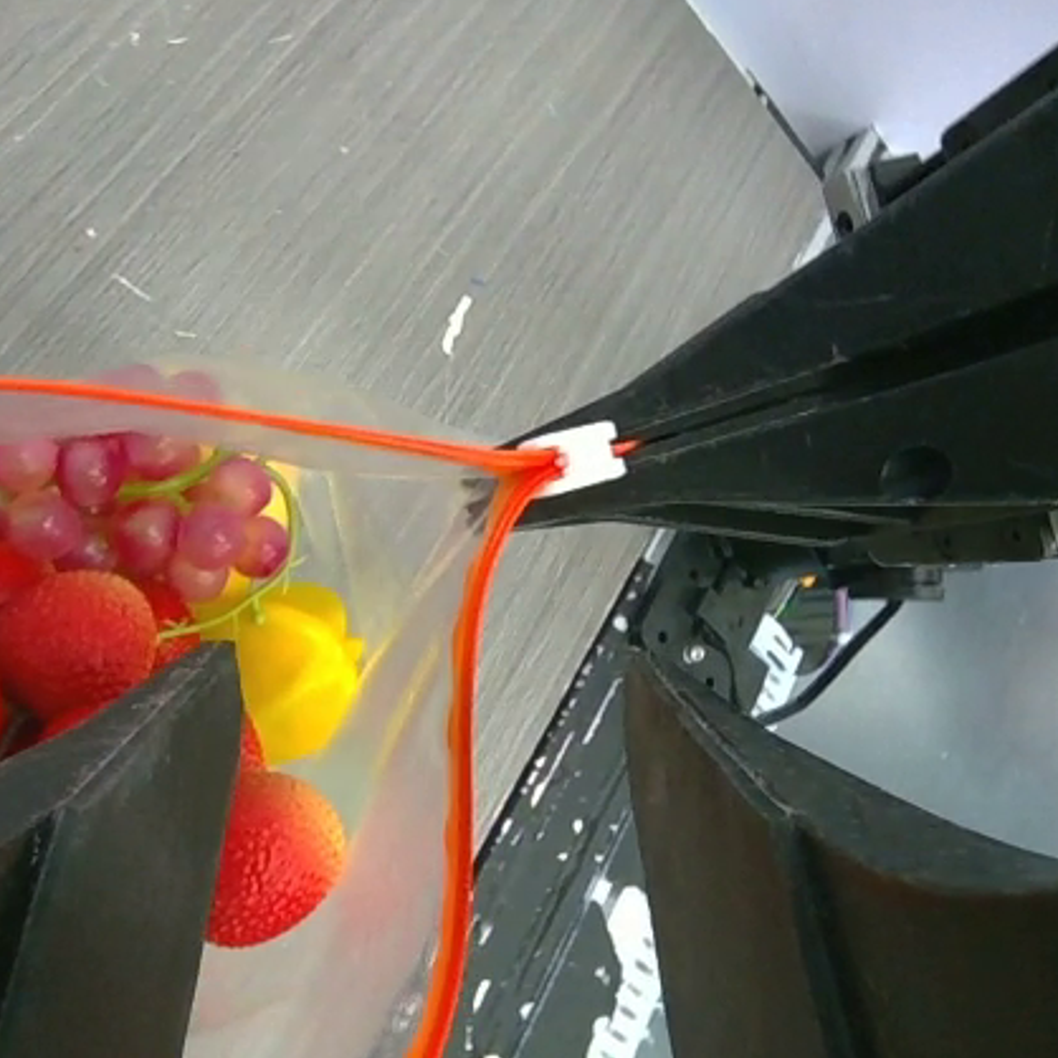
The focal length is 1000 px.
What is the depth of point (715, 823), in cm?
9.1
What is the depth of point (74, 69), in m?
0.384
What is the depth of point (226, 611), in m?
0.275
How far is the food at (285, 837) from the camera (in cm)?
22.2
